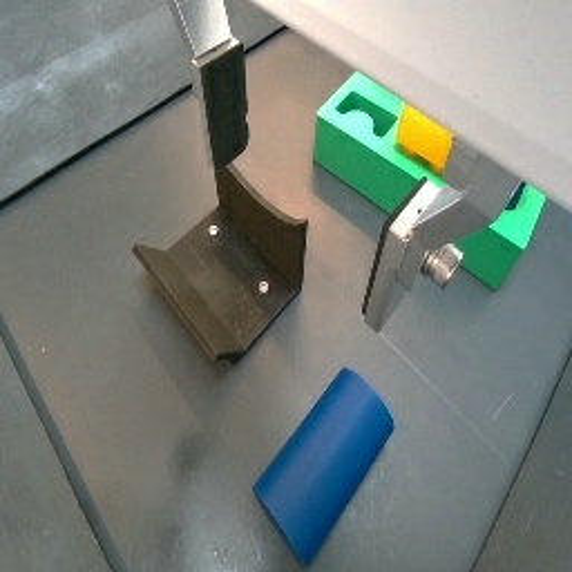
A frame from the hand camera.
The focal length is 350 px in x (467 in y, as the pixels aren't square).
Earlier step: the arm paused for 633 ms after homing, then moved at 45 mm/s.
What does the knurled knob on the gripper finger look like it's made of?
It looks like shiny metal.
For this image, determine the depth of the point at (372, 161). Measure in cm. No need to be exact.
It's about 37 cm away.
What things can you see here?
A blue curved-sided piece, a dark angled holder with two screws, a green block with cutouts holding a yellow piece, and two gripper fingers.
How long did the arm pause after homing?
633 ms
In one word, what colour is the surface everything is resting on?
Grey
